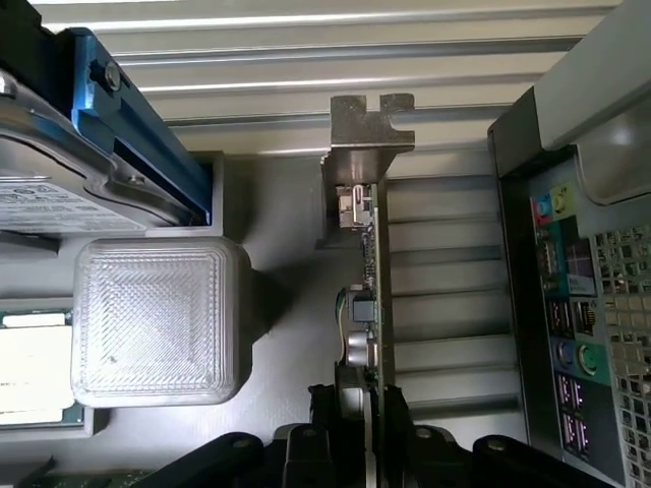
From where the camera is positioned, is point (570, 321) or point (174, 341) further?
point (570, 321)

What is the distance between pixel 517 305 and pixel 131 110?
18.3 centimetres

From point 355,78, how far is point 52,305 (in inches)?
7.74

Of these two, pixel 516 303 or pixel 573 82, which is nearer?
pixel 573 82

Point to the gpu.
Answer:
(369,295)

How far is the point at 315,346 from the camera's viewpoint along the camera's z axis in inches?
8.02

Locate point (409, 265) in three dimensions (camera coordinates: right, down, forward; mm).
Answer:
(45, 9, 215)

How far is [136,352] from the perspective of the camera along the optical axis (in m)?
0.065

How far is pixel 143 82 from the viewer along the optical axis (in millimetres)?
223

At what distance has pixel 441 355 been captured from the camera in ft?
0.689

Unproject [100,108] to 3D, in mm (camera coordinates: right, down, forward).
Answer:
(-47, -30, 84)

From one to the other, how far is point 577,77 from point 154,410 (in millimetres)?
231

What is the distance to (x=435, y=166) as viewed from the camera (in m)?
0.221

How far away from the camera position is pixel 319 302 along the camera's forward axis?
20.6 cm

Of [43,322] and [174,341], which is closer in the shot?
[174,341]

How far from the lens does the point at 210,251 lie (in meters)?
0.067

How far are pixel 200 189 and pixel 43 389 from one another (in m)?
0.120

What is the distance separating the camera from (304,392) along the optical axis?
201mm
